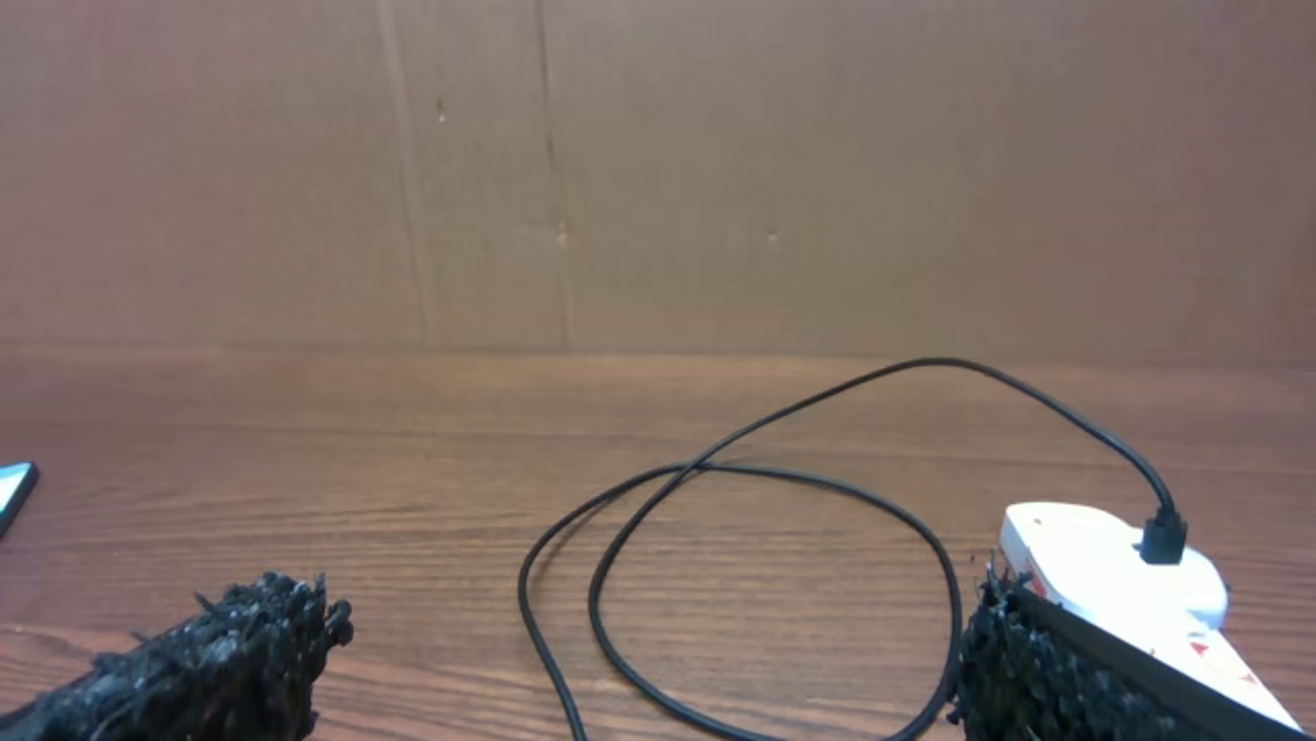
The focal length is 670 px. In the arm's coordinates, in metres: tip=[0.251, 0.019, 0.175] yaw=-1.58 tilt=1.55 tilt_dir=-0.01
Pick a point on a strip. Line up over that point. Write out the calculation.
Strip: at (1103, 567)
Spot straight below the gripper: below the picture
Error right in the picture ≈ 0.191 m
Error up in the picture ≈ 0.154 m
Picture right, in the arm's axes = (cos(yaw), sin(yaw)) = (cos(-1.58), sin(-1.58)) = (-0.009, -1.000)
Picture up, in the arm's axes = (-sin(yaw), cos(yaw)) = (1.000, -0.009)
Move = error right × picture right + error up × picture up = 0.191 × (-0.009, -1.000) + 0.154 × (1.000, -0.009) = (0.152, -0.192) m
Goal = tip + move = (0.251, 0.019) + (0.152, -0.192) = (0.403, -0.173) m
Distance to move = √(0.152² + (-0.192)²) = 0.245 m
Lined up to begin with (within 0.02 m)? 0.245 ≥ 0.02, so no
